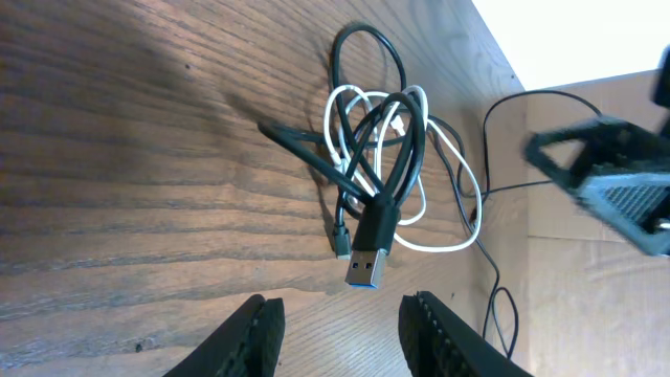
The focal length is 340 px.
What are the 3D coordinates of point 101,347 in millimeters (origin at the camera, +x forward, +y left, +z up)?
(113, 79, -53)

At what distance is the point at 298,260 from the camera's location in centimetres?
19.2

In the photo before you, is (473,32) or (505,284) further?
(505,284)

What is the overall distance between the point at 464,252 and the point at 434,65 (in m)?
0.244

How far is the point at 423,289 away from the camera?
13.32 inches

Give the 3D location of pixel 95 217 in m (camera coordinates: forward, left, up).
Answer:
(0.112, 0.081, -0.009)

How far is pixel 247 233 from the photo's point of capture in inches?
6.43

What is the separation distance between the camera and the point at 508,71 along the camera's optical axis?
29.89 inches

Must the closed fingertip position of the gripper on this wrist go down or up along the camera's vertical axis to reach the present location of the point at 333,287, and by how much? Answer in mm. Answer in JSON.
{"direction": "down", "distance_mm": 29}

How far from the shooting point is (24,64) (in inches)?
3.89

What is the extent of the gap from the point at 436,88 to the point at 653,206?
0.763ft

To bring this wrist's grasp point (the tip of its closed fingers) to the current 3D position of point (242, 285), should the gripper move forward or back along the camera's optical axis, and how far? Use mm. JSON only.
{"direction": "forward", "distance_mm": 65}

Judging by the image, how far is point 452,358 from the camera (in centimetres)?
6.0

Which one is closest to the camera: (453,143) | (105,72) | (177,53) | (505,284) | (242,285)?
(105,72)

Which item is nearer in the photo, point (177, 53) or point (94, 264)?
point (94, 264)

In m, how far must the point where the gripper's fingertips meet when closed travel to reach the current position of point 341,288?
0.134

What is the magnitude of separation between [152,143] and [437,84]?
32.9cm

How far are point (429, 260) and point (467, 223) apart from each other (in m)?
0.139

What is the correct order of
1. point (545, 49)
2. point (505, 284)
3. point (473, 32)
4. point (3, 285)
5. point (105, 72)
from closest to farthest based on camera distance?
point (3, 285)
point (105, 72)
point (473, 32)
point (505, 284)
point (545, 49)

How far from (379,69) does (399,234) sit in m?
0.139

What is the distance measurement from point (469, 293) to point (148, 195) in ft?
1.475

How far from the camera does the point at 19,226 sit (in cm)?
9.7

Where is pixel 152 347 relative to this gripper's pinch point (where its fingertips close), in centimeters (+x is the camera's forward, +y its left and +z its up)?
(3.1, 6.8, -2.5)

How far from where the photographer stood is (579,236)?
2.933 feet

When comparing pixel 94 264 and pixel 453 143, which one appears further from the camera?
pixel 453 143

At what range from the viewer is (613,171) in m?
0.195

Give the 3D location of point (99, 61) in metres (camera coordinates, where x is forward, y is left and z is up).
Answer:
(0.114, 0.081, 0.044)
